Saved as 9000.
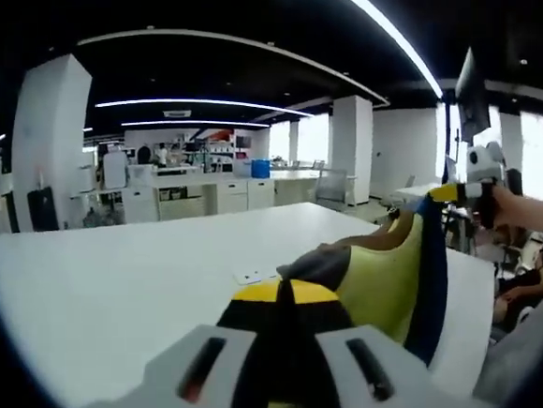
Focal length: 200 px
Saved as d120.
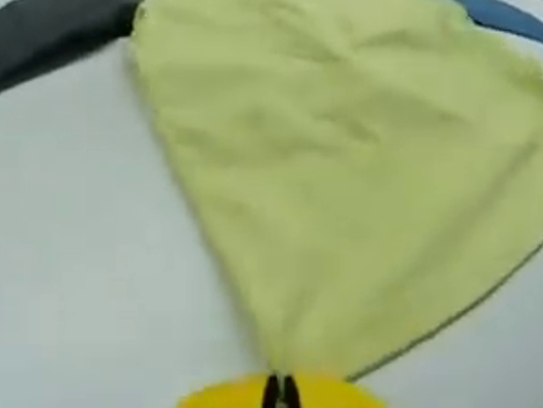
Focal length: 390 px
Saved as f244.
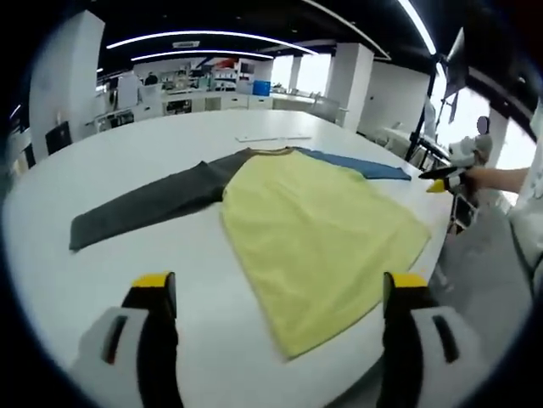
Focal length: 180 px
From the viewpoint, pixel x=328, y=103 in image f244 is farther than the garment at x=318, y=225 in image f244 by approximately two hundred thirty-five centimetres.
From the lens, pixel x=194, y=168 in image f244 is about thirty-six centimetres away.
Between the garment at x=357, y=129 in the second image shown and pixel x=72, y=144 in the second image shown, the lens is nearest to pixel x=72, y=144 in the second image shown.
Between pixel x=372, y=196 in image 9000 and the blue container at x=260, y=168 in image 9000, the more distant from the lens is pixel x=372, y=196 in image 9000.
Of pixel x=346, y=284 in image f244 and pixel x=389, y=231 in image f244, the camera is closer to pixel x=346, y=284 in image f244.
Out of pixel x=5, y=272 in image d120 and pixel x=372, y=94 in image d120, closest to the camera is pixel x=5, y=272 in image d120.
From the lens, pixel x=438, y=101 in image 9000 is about three hundred one centimetres away.
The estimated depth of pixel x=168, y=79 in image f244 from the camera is three hundred seventy-eight centimetres.
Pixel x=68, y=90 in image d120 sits twenty centimetres from the camera.
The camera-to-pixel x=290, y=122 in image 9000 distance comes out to six hundred four centimetres.
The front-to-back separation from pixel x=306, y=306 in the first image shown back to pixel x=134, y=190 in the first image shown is one hundred sixty-nine centimetres.
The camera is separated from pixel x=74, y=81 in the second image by twenty centimetres.
